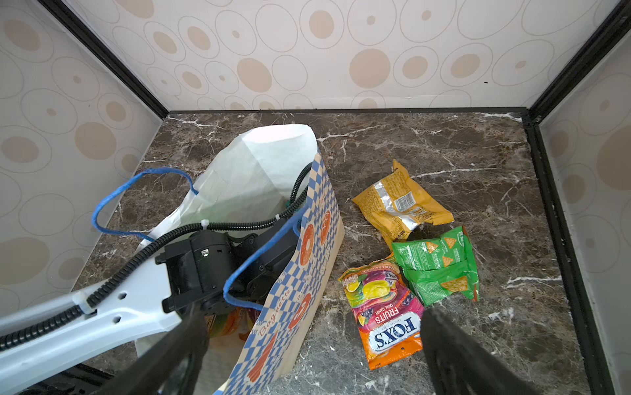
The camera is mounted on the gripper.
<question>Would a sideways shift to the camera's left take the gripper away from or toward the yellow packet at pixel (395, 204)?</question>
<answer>away from</answer>
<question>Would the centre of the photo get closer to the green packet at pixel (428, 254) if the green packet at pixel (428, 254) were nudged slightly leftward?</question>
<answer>yes</answer>
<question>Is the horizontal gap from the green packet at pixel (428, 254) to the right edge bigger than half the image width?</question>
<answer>no</answer>
